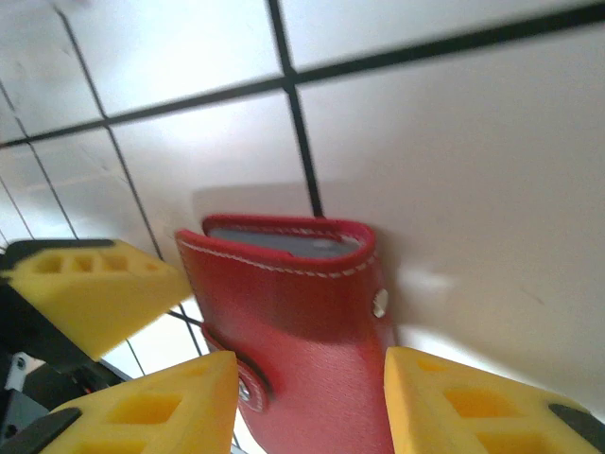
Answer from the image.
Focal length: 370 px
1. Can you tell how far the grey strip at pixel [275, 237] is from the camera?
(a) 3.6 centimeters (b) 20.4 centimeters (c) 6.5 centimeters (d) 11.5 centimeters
d
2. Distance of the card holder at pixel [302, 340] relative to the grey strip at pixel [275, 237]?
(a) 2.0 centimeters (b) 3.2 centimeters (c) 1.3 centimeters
b
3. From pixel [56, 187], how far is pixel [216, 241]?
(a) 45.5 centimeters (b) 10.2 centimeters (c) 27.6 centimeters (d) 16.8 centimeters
d
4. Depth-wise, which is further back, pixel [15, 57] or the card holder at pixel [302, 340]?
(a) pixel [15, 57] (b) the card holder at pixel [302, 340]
a
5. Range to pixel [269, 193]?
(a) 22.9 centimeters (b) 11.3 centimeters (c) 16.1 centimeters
b
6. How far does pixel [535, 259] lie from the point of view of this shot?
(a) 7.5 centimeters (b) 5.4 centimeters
a
